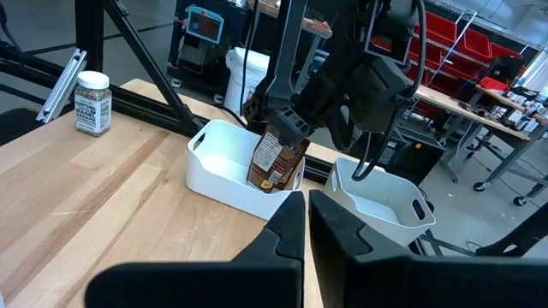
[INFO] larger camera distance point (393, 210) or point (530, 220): point (530, 220)
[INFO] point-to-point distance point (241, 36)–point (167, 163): 232 cm
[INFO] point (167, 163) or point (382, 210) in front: point (167, 163)
